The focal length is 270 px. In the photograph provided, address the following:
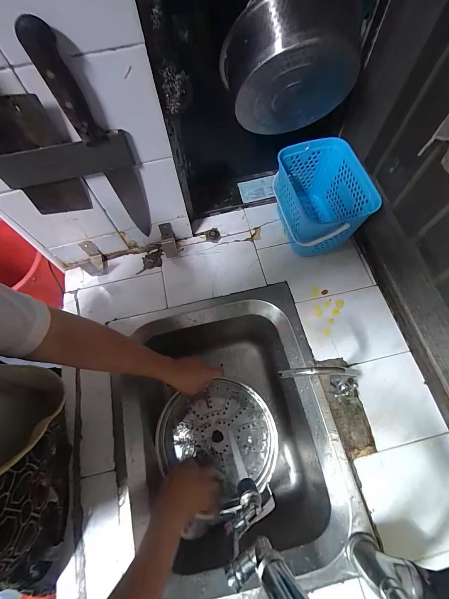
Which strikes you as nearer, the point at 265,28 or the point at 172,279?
the point at 265,28

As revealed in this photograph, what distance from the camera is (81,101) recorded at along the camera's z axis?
1.104ft

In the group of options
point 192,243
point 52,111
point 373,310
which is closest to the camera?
point 52,111

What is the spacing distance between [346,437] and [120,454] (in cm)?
40.0

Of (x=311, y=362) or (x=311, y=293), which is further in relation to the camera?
(x=311, y=293)

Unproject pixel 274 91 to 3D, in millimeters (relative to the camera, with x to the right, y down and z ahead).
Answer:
(75, -313, 410)

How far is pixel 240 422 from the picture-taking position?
58.3 centimetres

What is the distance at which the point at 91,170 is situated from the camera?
0.434 meters

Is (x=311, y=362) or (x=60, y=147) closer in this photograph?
(x=60, y=147)

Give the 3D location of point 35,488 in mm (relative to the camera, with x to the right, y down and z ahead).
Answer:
(-210, 210, 303)

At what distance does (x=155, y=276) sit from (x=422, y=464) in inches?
24.35

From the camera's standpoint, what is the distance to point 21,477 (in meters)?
0.276

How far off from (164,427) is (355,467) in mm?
362

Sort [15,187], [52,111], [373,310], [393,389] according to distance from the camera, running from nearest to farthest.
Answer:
[52,111] < [15,187] < [393,389] < [373,310]

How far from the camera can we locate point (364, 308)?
1.879 ft

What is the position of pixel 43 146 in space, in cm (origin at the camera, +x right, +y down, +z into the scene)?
(-25.2, -21.3, 37.9)

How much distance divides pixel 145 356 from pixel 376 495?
448mm

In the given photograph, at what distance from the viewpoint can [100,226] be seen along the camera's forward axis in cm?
55.7

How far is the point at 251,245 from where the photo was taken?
639 millimetres

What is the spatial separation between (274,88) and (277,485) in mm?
778

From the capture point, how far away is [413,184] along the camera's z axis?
0.569m

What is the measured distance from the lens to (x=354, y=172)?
54.6 centimetres

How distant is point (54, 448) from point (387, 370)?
0.564 meters
